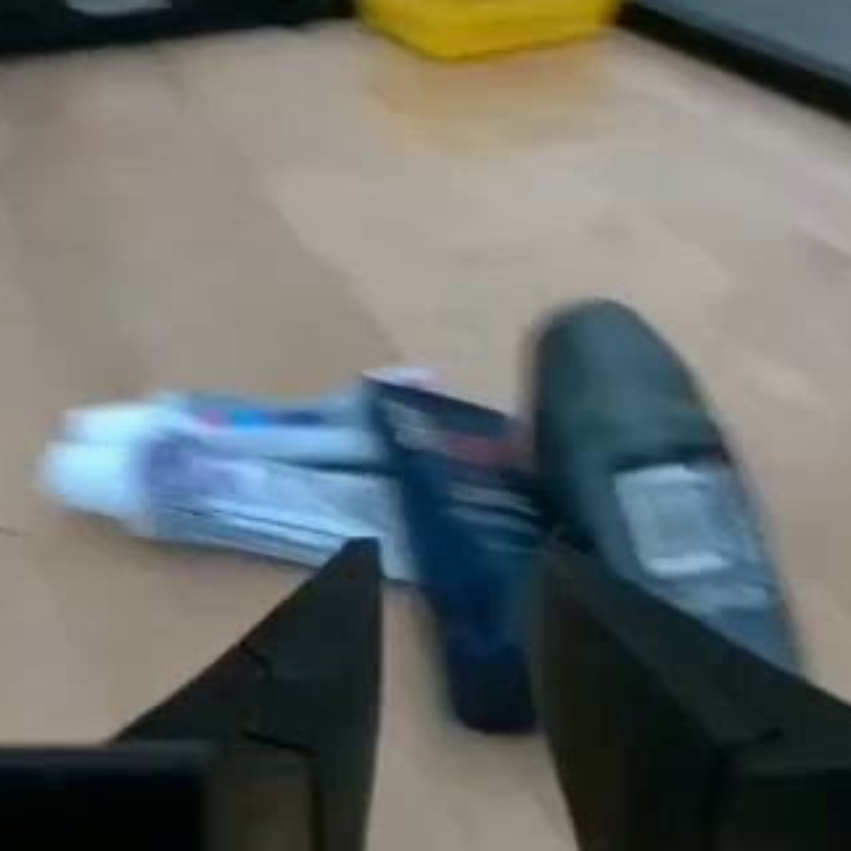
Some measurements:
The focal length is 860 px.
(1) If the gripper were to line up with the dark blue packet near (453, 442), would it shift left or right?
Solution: Right
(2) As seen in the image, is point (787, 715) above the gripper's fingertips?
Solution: No
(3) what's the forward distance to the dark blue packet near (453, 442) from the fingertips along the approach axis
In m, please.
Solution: Approximately 0.107 metres
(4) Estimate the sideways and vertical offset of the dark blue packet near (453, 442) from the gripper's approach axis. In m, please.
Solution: 0.012 metres to the right; 0.025 metres down
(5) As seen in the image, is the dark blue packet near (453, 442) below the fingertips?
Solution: No
